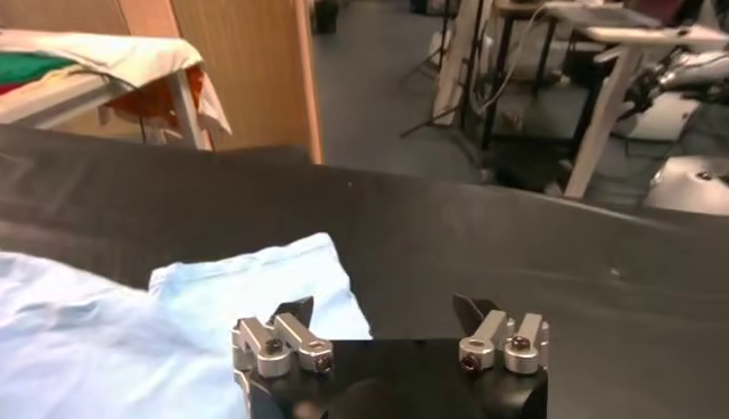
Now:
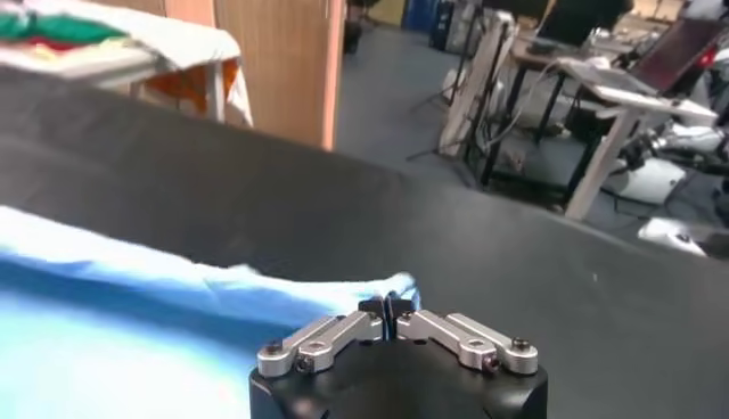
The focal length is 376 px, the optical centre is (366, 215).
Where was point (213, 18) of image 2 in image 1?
[174, 24]
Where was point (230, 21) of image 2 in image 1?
[193, 26]
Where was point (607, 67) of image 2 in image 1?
[600, 4]
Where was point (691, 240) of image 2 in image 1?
[714, 177]
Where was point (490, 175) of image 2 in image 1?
[490, 139]
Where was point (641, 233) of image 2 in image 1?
[658, 178]
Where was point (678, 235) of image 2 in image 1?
[698, 173]
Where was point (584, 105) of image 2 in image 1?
[581, 47]
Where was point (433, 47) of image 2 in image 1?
[414, 12]
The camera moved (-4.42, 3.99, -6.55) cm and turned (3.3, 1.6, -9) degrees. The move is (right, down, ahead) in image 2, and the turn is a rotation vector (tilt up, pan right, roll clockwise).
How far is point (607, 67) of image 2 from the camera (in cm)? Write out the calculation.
In image 1: (600, 4)
Lens distortion: small
Without the rotation = (600, 4) rotated by (-3.3, -1.6, 9) degrees = (607, 71)
Disparity in y = 71 - 67 = 4 px, too small to triangulate
Depth ≈ 155.4 cm
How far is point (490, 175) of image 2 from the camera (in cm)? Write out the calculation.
In image 1: (490, 139)
Lens distortion: small
Without the rotation = (490, 139) rotated by (-3.3, -1.6, 9) degrees = (486, 181)
Disparity in y = 181 - 175 = 6 px, too small to triangulate
Depth ≈ 225.2 cm
